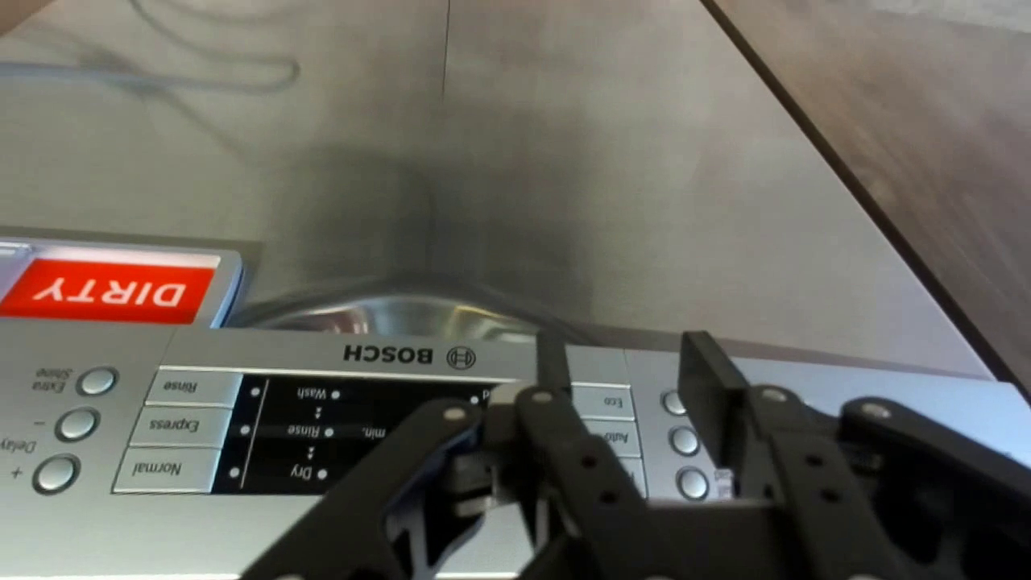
Question: Where would the black display be in the camera's coordinate system (x right, y down, z forward)? Give x, y, z in cm.
Answer: (-7.4, 4.6, 21.4)

